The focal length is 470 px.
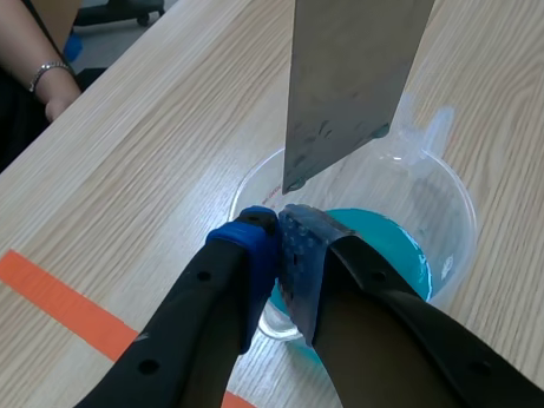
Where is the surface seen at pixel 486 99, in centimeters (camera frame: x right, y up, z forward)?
(14.6, 7.2, 32.7)

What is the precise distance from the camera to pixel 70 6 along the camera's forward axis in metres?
1.19

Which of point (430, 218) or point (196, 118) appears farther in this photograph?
point (196, 118)

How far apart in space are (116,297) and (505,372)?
0.807ft

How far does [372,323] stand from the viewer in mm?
82

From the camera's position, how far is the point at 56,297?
0.28 metres

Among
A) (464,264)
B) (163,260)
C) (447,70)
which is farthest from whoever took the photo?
(447,70)

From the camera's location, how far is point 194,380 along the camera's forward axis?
66 millimetres

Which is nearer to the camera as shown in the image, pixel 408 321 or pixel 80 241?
pixel 408 321

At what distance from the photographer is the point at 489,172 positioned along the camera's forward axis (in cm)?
29.3

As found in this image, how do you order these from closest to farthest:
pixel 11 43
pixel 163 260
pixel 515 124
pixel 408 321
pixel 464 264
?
pixel 408 321 < pixel 464 264 < pixel 163 260 < pixel 515 124 < pixel 11 43

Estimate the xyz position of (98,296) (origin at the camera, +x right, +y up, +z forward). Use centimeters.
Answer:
(-10.6, -5.7, 27.6)

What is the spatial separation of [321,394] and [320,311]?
0.487 feet

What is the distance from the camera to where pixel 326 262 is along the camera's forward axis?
0.318 ft

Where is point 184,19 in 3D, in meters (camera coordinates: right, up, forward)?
(-0.082, 0.173, 0.431)

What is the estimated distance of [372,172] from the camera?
0.23 m

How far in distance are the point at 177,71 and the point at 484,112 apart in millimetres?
238

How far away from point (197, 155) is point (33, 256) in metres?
0.13

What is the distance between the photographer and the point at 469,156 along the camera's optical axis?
30.2 cm

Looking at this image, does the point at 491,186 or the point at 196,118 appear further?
the point at 196,118

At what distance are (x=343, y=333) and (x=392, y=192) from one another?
0.14 m

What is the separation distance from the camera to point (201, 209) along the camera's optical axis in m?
0.30

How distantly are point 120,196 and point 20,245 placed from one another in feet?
0.25
